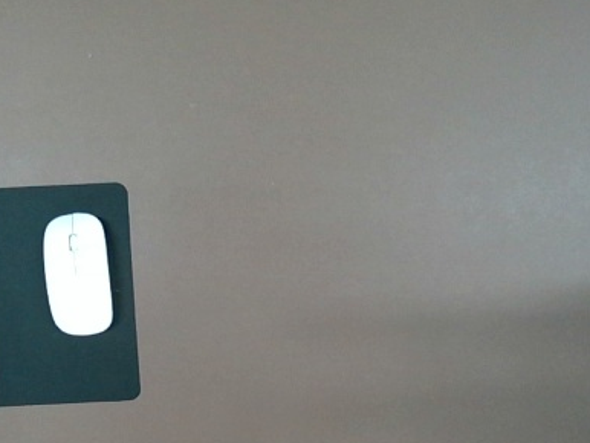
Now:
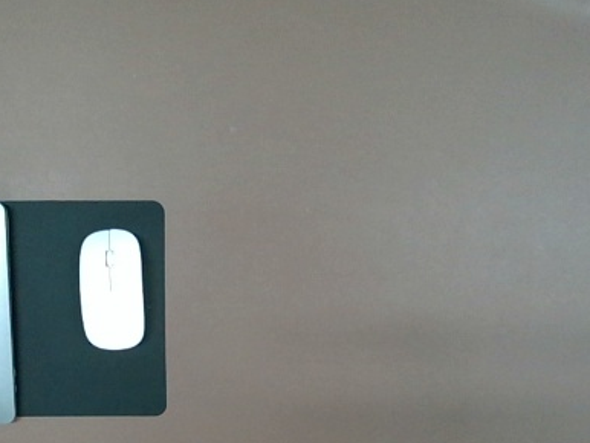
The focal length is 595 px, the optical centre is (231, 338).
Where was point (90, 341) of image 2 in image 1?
[60, 327]
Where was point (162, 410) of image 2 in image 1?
[137, 394]
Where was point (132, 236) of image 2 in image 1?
[95, 219]
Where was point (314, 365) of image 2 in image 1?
[288, 342]
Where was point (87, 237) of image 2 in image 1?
[51, 222]
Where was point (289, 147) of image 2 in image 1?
[251, 121]
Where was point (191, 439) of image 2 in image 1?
[167, 422]
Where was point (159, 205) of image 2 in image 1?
[122, 187]
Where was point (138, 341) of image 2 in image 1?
[107, 325]
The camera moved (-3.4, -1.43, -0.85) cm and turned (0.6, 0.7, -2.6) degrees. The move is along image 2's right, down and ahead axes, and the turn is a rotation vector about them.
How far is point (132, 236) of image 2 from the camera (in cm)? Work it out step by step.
Match in image 1: (95, 219)
Lens distortion: small
With the camera's turn undone = (95, 219) rotated by (-0.6, -0.7, 2.6) degrees = (93, 219)
Disparity in x = 93 − 132 = -39 px
Pixels from centre = 93 − 231 = -138 px
Depth = (focal length × move right − pixels from centre × move ahead) / disparity = (595 × (-3.4) − (-138) × (-0.85)) / (-39) = (-2023 − 117.3) / (-39) = -2140.3 / (-39) = 54.9 cm
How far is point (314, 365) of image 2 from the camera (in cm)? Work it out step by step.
Match in image 1: (288, 342)
Lens distortion: small
With the camera's turn undone = (288, 342) rotated by (-0.6, -0.7, 2.6) degrees = (280, 351)
Disparity in x = 280 − 314 = -34 px
Pixels from centre = 280 − 231 = 49 px
Depth = (focal length × move right − pixels from centre × move ahead) / disparity = (595 × (-3.4) − 49 × (-0.85)) / (-34) = (-2023 − (-41.65)) / (-34) = -1981.35 / (-34) = 58.3 cm
